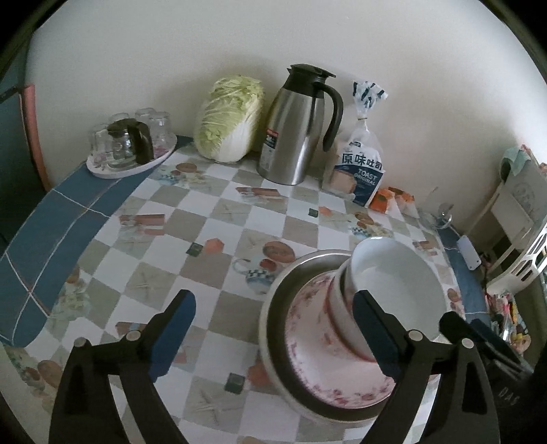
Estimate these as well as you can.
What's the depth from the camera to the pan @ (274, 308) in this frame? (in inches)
8.3 inches
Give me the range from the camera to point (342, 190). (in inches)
18.6 inches
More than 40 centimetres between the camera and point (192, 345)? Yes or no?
No
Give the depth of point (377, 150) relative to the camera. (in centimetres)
40.0 centimetres
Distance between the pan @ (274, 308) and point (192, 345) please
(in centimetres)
11.3 centimetres
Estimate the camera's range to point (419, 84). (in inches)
12.8 inches
